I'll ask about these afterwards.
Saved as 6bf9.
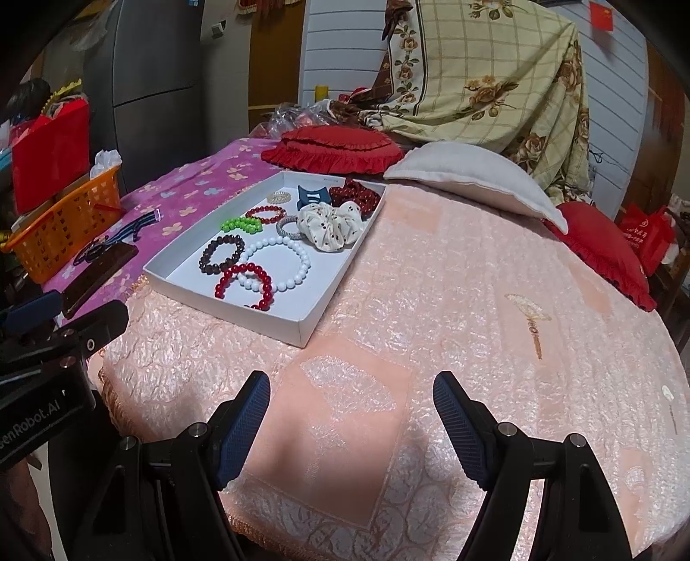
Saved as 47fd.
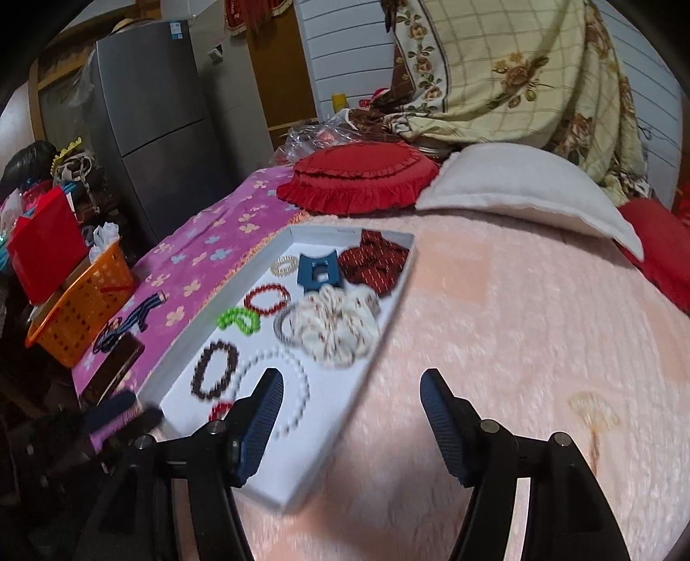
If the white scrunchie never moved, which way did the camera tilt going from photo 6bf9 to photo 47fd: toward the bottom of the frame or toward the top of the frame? Toward the top of the frame.
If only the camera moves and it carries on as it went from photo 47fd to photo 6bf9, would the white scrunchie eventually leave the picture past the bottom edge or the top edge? The top edge.
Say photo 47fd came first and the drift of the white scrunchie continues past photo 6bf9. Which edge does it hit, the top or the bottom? The top.
